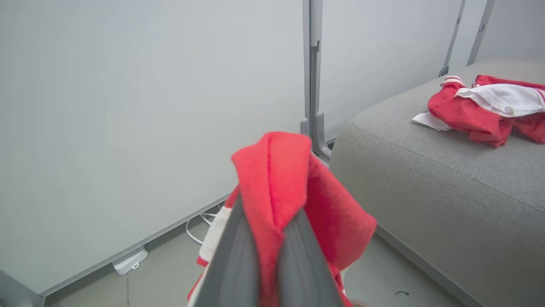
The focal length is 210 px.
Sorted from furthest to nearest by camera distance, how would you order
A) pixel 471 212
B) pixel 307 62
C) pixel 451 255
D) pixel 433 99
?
pixel 307 62
pixel 433 99
pixel 451 255
pixel 471 212

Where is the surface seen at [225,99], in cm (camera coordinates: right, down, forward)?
(-13.6, -13.6, 59.8)

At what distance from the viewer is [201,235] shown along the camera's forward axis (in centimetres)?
69.7

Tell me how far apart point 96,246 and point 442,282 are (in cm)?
86.6

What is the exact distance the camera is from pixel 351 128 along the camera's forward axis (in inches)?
21.99

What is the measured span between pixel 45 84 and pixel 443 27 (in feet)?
5.07

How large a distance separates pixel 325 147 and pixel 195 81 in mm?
612

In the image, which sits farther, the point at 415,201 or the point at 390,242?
the point at 390,242

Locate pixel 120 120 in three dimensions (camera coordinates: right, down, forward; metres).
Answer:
(-0.354, -0.060, 0.474)

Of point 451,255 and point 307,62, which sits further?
point 307,62

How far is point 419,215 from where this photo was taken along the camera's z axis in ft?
1.37

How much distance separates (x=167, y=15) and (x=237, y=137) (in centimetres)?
36.1

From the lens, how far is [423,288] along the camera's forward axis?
0.50 metres

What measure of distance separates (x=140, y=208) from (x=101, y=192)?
4.26 inches

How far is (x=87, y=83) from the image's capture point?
41.4cm

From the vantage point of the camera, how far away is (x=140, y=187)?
0.56 m

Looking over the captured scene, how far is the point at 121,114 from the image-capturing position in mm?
472

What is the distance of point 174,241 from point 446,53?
5.396 ft

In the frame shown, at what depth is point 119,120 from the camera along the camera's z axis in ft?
1.55

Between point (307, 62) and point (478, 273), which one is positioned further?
point (307, 62)

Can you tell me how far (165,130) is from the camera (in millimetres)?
540

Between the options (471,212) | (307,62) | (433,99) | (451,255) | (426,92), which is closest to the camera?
(471,212)

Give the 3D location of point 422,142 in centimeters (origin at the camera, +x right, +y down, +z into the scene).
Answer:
(30.8, -1.0, 42.4)
